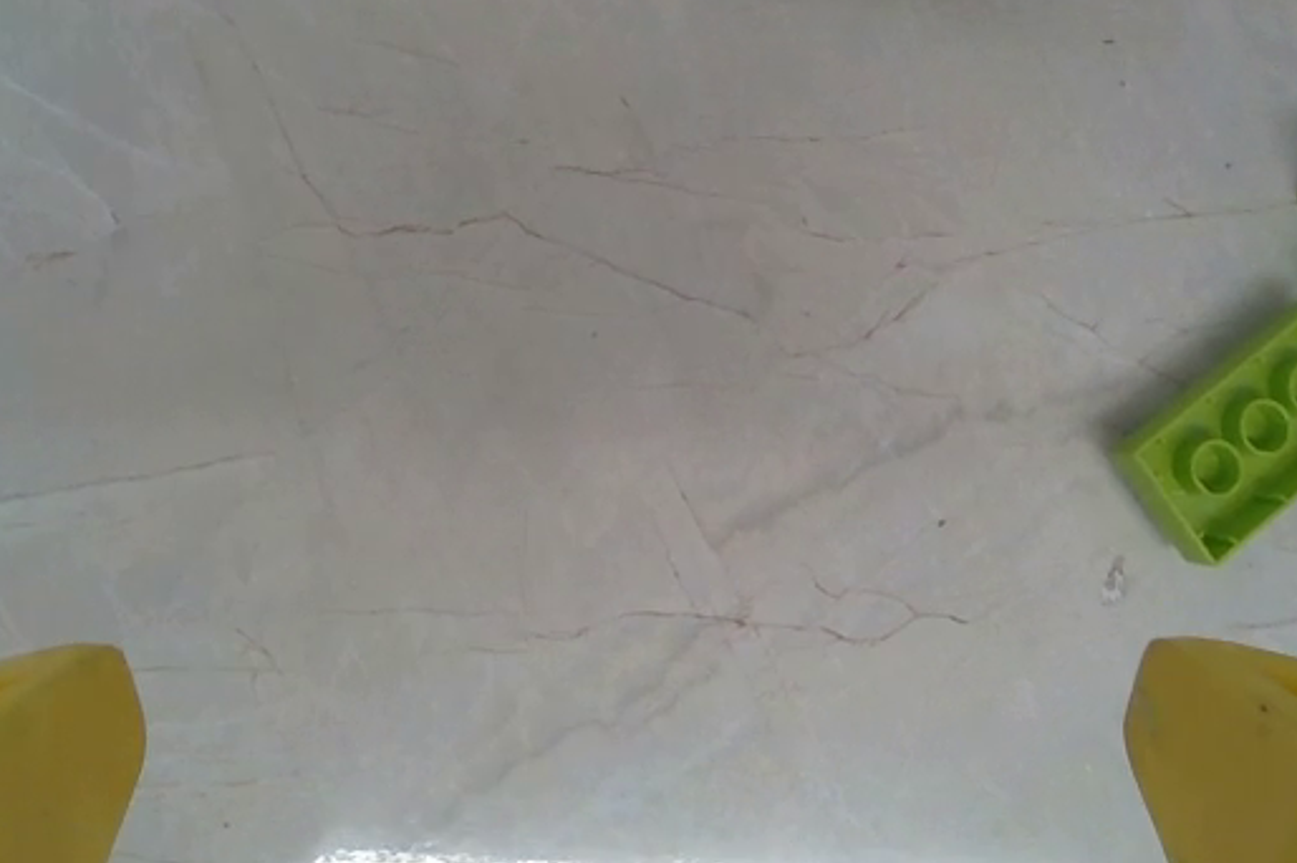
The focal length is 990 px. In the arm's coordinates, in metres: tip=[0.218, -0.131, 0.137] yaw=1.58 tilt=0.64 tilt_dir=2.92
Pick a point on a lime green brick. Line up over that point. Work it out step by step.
Lime green brick: at (1225, 457)
Spot straight below the gripper: (532, 579)
Error right in the image ≈ 0.155 m
Error up in the image ≈ 0.025 m
Image right, in the arm's axes = (cos(yaw), sin(yaw)) = (cos(1.58), sin(1.58)) = (-0.009, 1.000)
Image up, in the arm's axes = (-sin(yaw), cos(yaw)) = (-1.000, -0.009)
Move = error right × image right + error up × image up = 0.155 × (-0.009, 1.000) + 0.025 × (-1.000, -0.009) = (-0.026, 0.155) m
Target = tip + move = (0.218, -0.131) + (-0.026, 0.155) = (0.192, 0.024) m
Distance to move = √((-0.026)² + 0.155²) = 0.157 m
Already lined up (within 0.02 m)? 0.157 ≥ 0.02, so no
